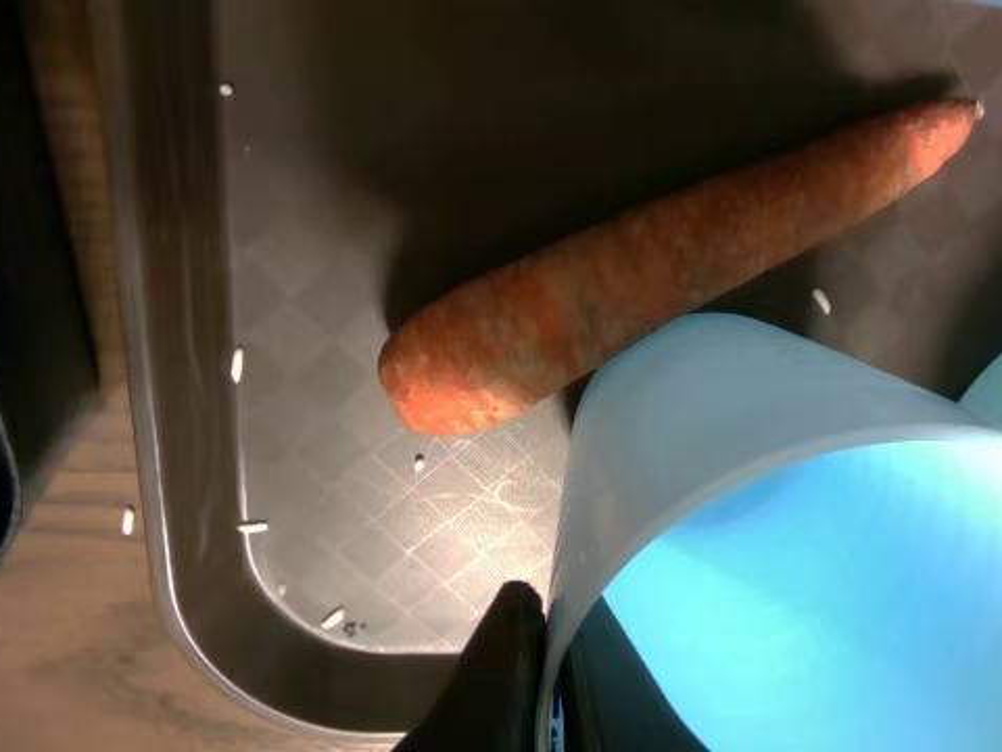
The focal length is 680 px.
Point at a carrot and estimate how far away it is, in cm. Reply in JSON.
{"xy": [547, 314], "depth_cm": 12.4}
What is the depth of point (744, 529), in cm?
15.4
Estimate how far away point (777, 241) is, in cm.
12.8
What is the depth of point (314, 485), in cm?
15.4
